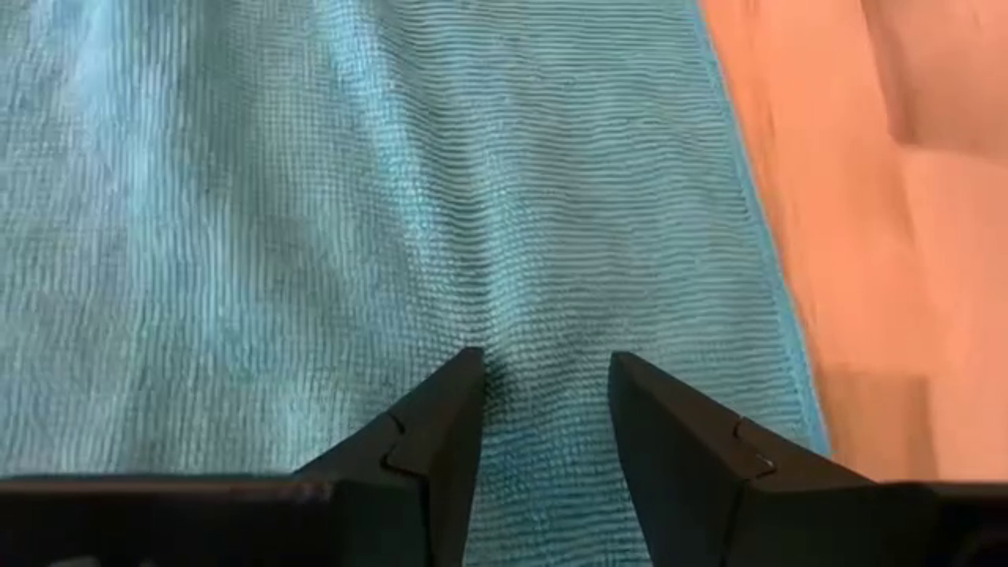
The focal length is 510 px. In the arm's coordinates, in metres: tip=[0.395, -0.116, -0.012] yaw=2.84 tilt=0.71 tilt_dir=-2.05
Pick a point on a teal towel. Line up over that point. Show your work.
Teal towel: pixel (337, 188)
Where the gripper would land: (555, 377)
Gap right in the image: about -0.050 m
Gap up in the image: about 0.042 m
Image right, in the arm's axes = (cos(yaw), sin(yaw)) = (cos(2.84), sin(2.84)) = (-0.955, 0.297)
Image up, in the arm's axes = (-sin(yaw), cos(yaw)) = (-0.297, -0.955)
Move = gap right * image right + gap up * image up = -0.050 * (-0.955, 0.297) + 0.042 * (-0.297, -0.955) = (0.035, -0.055) m
Goal = tip + move = (0.395, -0.116) + (0.035, -0.055) = (0.430, -0.171) m
Length of the move = sqrt(0.035^2 + (-0.055)^2) = 0.065 m
Lined up before moving (within 0.02 m)? 0.065 >= 0.02, so no
